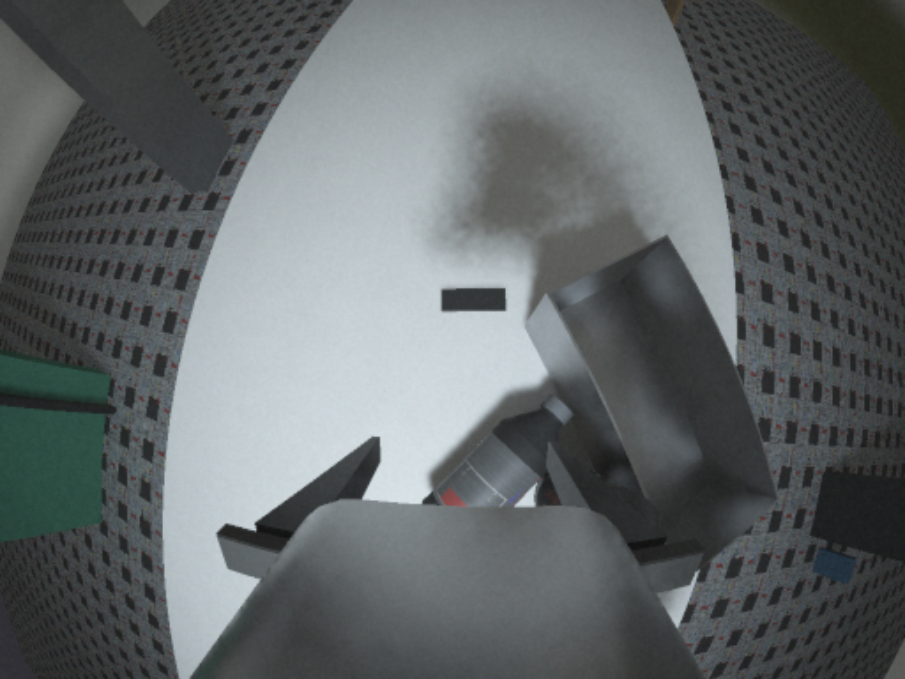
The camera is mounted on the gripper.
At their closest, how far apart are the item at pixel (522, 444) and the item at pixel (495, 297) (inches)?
3.9
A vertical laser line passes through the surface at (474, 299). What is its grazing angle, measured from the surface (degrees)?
90
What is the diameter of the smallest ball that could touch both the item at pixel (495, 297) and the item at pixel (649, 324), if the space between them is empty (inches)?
1.0
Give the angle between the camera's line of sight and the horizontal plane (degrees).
79
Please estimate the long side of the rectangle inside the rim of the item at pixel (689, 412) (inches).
10.4
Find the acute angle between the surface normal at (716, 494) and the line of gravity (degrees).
90
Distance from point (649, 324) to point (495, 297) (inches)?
6.8
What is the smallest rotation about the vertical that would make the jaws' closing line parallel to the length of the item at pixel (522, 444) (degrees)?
48
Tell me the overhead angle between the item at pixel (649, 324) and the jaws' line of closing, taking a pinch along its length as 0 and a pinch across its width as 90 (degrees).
62
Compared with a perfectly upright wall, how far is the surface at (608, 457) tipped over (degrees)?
0
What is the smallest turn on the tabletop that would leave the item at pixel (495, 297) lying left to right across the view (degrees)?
0
